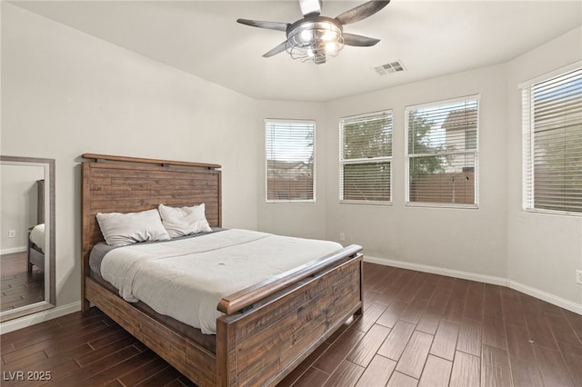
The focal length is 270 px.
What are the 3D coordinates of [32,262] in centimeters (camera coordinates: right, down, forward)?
(-232, 62, 245)

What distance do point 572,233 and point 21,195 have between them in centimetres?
515

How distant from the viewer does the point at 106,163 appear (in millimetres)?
2834

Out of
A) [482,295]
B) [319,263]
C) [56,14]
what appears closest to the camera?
[319,263]

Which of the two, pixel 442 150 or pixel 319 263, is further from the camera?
pixel 442 150

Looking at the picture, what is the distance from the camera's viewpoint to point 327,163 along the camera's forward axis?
4.82 metres

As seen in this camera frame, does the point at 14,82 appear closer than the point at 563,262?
Yes

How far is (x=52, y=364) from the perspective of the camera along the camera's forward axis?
186 cm

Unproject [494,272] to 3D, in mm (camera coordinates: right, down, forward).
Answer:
(2550, 987, 3434)

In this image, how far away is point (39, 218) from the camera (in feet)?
8.09

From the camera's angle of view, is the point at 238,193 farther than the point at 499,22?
Yes

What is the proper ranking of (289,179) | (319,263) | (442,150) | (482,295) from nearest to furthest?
(319,263) < (482,295) < (442,150) < (289,179)

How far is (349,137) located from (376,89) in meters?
0.85

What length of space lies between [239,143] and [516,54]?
369 centimetres

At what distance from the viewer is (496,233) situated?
11.2 ft

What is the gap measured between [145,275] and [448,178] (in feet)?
12.3

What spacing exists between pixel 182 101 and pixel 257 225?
2211mm

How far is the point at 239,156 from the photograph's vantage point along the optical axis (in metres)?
4.35

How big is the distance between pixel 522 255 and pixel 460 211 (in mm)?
796

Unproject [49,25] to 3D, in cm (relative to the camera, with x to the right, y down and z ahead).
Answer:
(-220, -153, 249)

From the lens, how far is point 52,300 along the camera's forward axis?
2525 mm

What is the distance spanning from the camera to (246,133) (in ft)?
14.6

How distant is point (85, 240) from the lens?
105 inches
